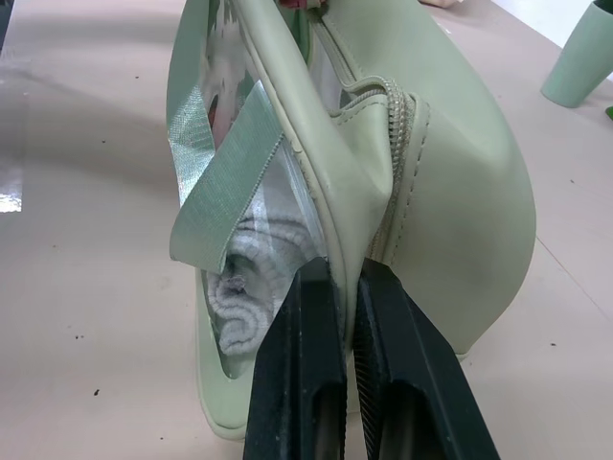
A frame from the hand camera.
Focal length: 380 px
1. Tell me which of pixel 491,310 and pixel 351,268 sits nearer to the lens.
pixel 351,268
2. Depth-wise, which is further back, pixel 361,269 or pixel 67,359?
pixel 67,359
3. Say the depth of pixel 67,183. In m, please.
0.241
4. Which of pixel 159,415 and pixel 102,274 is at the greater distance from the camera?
pixel 102,274
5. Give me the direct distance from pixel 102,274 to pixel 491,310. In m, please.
0.187
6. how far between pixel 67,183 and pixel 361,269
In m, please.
0.232
